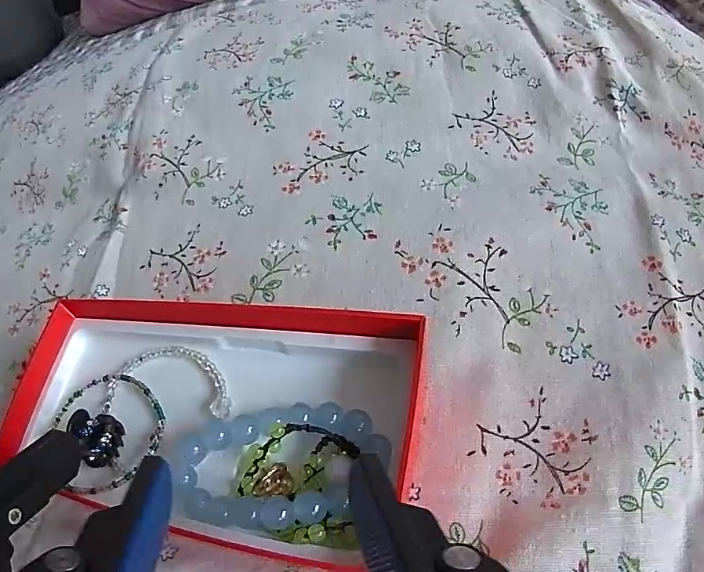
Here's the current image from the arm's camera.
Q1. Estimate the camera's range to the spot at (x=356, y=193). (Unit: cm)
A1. 28.3

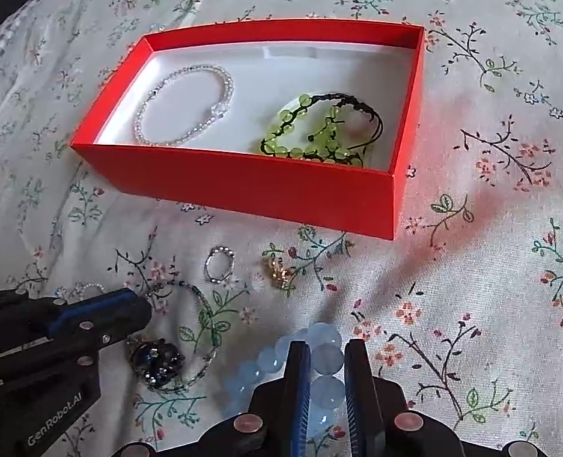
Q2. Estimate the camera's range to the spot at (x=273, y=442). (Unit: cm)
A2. 7.1

